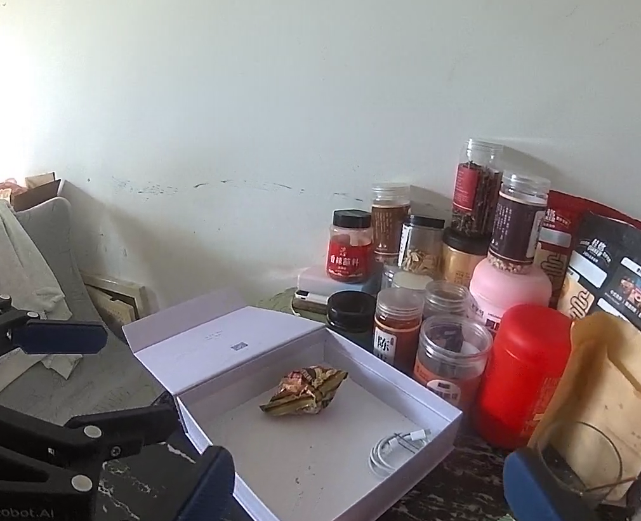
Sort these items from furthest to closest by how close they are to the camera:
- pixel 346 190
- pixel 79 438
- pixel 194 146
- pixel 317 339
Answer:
pixel 194 146 > pixel 346 190 > pixel 317 339 > pixel 79 438

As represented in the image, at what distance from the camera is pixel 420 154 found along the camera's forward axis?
1.895 ft

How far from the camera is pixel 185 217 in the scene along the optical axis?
0.834 m

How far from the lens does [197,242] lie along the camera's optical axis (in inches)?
33.04

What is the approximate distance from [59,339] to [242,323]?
0.418 m

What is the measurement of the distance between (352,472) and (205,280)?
2.011ft

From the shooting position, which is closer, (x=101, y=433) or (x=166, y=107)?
(x=101, y=433)

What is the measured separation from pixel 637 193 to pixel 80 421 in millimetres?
649

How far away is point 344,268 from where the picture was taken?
24.38 inches

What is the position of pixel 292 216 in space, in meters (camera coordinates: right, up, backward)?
(-0.051, 0.082, -0.712)

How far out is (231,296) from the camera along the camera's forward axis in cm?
70.7

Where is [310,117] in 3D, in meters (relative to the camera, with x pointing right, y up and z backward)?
(-0.023, 0.247, -0.640)

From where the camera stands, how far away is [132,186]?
0.884 metres

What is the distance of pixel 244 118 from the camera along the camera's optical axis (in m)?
0.696

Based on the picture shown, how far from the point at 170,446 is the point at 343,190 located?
1.542 feet

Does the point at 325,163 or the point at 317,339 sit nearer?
the point at 317,339

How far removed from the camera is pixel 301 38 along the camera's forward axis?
1.956 ft

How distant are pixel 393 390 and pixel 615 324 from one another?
10.66 inches

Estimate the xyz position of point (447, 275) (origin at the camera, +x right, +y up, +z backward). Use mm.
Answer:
(182, -18, -545)

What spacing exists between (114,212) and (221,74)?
1.611 ft

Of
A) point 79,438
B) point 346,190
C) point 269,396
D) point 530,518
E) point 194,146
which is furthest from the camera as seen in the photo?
point 194,146

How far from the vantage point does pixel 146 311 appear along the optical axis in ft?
3.298

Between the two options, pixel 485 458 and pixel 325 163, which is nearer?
pixel 485 458
